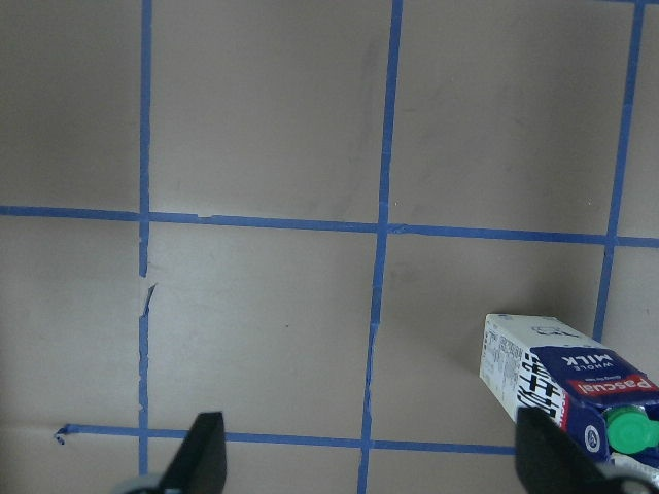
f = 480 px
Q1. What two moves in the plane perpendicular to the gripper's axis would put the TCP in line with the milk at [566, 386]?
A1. right 15.8cm, down 6.4cm

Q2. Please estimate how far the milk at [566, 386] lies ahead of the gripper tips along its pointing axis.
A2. about 18.2cm

